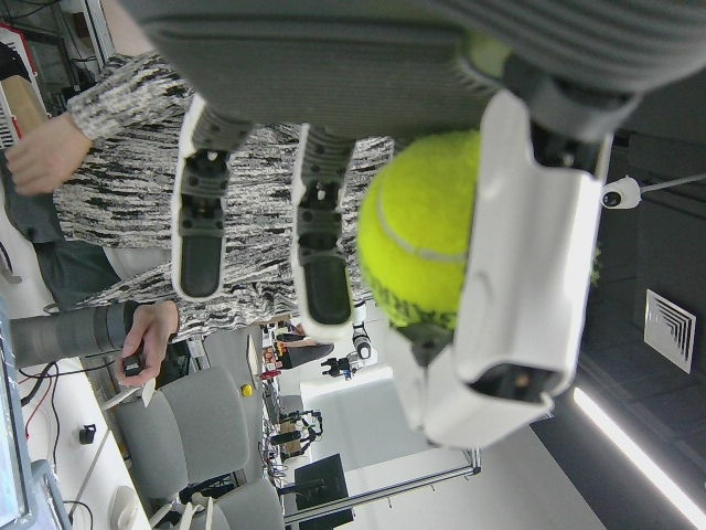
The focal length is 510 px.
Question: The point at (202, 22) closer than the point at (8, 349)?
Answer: yep

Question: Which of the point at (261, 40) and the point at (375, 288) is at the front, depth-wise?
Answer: Should be the point at (261, 40).

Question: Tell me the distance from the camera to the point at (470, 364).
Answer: About 80 mm from the camera.

